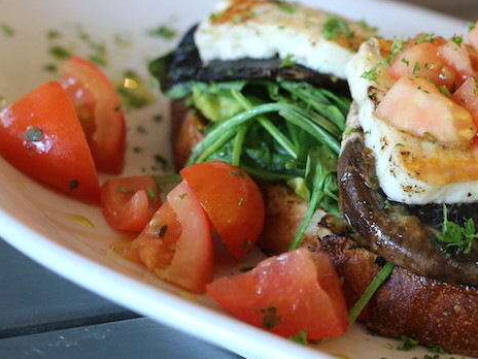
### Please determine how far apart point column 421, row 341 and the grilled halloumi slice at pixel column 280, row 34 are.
4.7 inches

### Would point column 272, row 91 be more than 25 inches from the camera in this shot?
no

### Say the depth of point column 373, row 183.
17.9 inches

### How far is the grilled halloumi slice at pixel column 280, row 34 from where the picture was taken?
19.7 inches

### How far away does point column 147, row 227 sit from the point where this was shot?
18.0 inches

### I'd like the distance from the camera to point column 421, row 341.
18.1 inches

